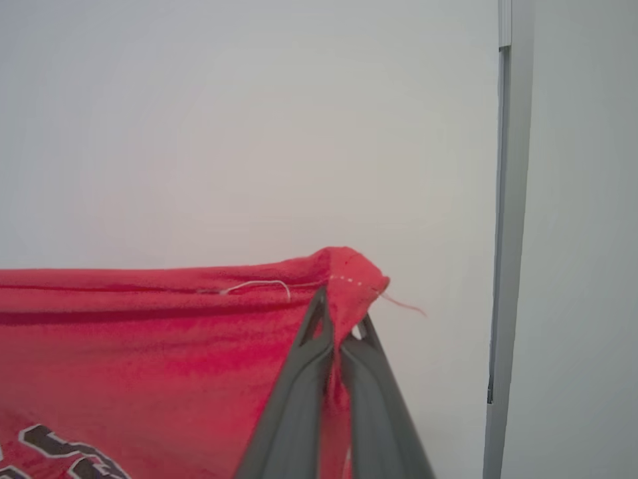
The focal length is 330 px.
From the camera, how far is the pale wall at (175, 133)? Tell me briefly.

I'd estimate 38.0 centimetres.

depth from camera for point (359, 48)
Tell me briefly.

About 36.4 centimetres from the camera.

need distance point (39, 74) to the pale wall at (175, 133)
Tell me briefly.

The distance is about 16.3 centimetres.

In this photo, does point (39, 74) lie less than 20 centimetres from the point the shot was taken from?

no

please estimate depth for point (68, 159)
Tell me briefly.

Maybe 39.0 centimetres.

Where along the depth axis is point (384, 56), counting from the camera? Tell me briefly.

I'd say 36.5 centimetres.

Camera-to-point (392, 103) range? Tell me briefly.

The camera is 37.6 centimetres from point (392, 103).

